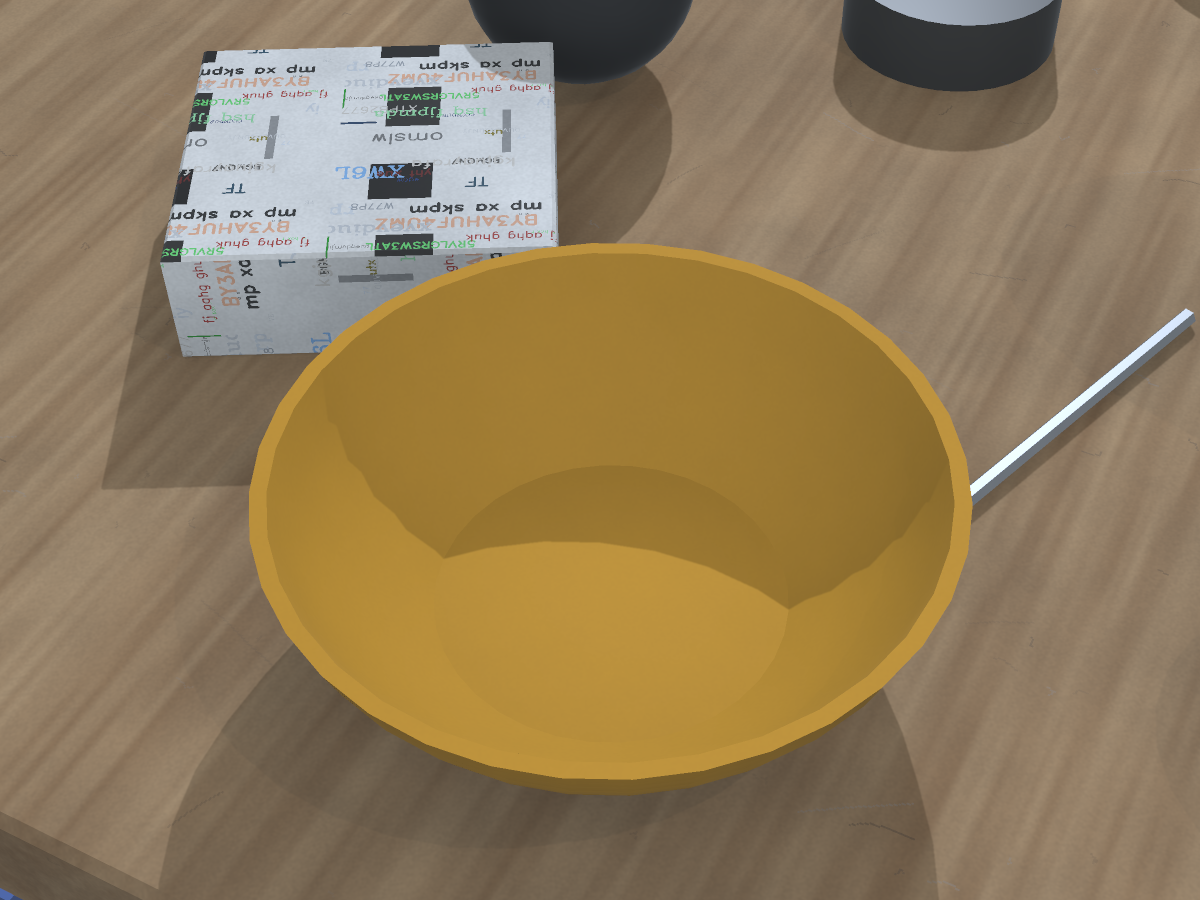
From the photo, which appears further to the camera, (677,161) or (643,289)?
(677,161)

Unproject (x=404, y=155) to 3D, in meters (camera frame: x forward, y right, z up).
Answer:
(0.394, -0.042, 0.063)

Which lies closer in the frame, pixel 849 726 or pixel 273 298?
pixel 849 726

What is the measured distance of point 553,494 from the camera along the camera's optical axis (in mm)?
358

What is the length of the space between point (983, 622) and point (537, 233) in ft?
0.388

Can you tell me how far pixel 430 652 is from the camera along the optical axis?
33.0 centimetres

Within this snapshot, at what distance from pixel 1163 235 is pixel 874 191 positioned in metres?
0.065

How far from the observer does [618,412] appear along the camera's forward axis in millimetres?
364

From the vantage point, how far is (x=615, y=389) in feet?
1.196

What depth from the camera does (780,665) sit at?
327 mm

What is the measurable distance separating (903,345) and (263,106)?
149 millimetres

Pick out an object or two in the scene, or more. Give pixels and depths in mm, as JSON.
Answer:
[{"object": "bowl", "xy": [610, 516], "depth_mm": 354}]

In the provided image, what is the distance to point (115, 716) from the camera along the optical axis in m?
0.328

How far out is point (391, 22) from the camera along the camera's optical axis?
47.8 cm

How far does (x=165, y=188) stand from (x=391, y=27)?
0.081 metres

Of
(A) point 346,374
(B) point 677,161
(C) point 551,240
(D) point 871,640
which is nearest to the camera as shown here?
(D) point 871,640

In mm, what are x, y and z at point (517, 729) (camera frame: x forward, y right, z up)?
(318, -14, -48)

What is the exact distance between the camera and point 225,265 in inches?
14.68
